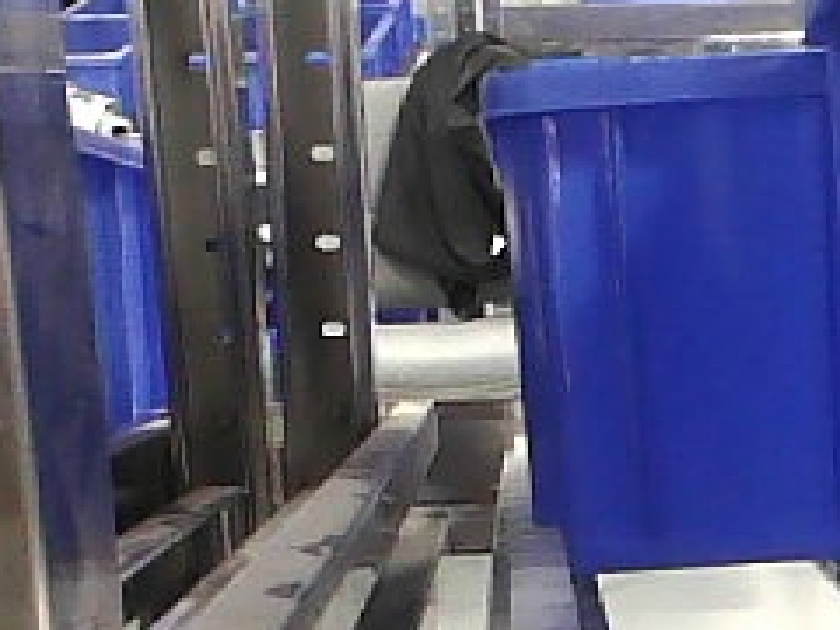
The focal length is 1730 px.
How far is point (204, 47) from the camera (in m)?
0.868
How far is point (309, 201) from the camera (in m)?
0.934
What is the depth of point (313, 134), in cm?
93.6
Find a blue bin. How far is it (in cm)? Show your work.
Location: (729, 404)
Edge pixels: (698, 60), (737, 562)
Size in pixels = sqrt((737 - 698)^2 + (562 - 60)^2) = 504 px
Physical size: about 17.0 cm
Distance = focal length * physical size / size in pixels = 1730 * 17.0 / 504 = 58.4 cm
